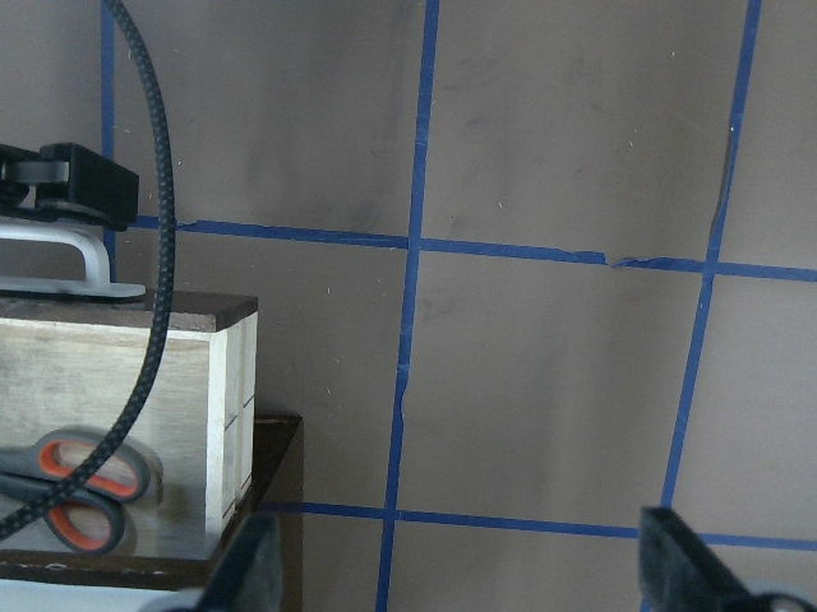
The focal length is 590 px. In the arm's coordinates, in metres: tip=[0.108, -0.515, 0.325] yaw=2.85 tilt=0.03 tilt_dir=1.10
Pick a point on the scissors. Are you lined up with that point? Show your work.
Scissors: at (89, 523)
Going straight down, the gripper lands at: (431, 323)
Gap right in the picture ≈ -0.219 m
Gap up in the picture ≈ -0.100 m
Picture right, in the arm's axes = (cos(yaw), sin(yaw)) = (cos(2.85), sin(2.85)) = (-0.958, 0.287)
Picture up, in the arm's axes = (-sin(yaw), cos(yaw)) = (-0.287, -0.958)
Move = gap right × picture right + gap up × picture up = -0.219 × (-0.958, 0.287) + (-0.100) × (-0.287, -0.958) = (0.239, 0.033) m
Target = tip + move = (0.108, -0.515) + (0.239, 0.033) = (0.347, -0.482) m
Distance to move = √(0.239² + 0.033²) = 0.241 m
Lined up (within 0.02 m)? 0.241 ≥ 0.02, so no
